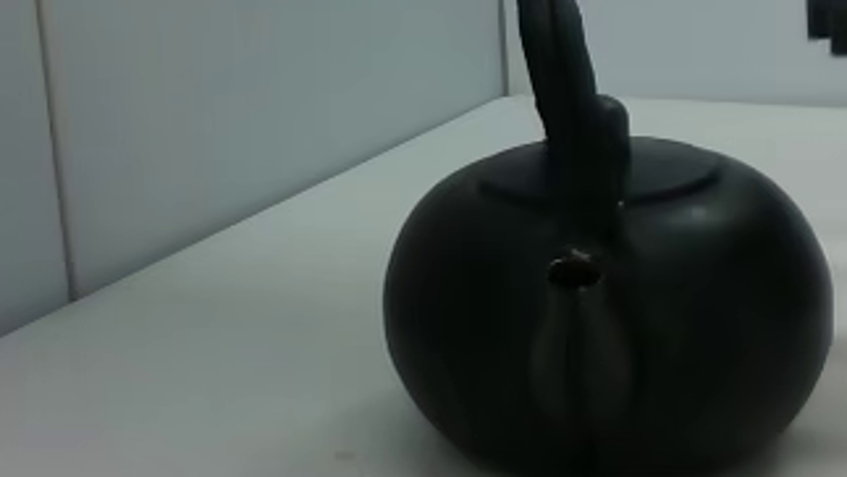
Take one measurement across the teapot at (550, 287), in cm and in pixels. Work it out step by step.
True span ≈ 11.6 cm
Opposite edges: (421, 408), (698, 149)
Apparent span = √((698 − 421)² + (408 − 149)²) = 379 px
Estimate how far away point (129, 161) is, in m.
0.708
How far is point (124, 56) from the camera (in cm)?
70.0
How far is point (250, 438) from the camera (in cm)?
52.9
